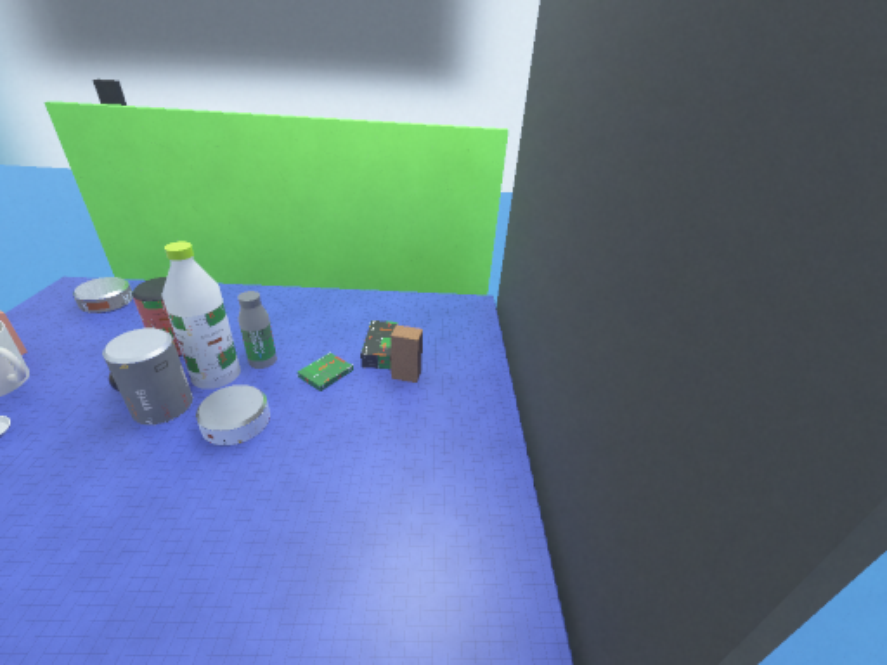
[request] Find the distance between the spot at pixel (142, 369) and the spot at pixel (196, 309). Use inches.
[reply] 3.8
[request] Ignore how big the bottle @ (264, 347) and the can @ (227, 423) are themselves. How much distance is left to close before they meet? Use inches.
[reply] 2.9
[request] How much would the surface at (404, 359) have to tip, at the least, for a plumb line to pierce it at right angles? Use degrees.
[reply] 90
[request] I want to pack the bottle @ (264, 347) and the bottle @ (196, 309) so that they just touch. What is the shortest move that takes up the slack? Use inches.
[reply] 0.5
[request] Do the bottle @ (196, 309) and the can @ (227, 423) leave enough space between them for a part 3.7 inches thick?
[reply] No
